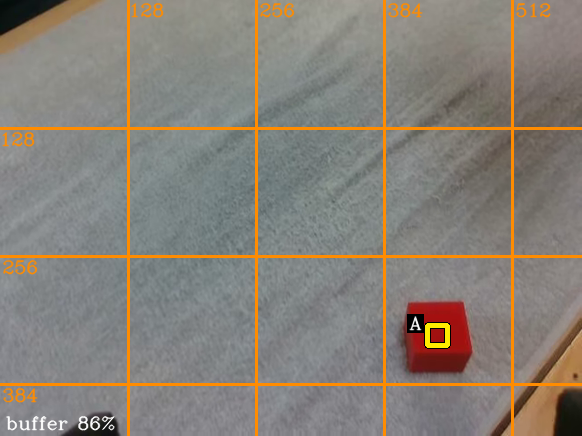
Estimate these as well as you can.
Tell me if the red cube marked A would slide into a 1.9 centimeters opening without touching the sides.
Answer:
No.
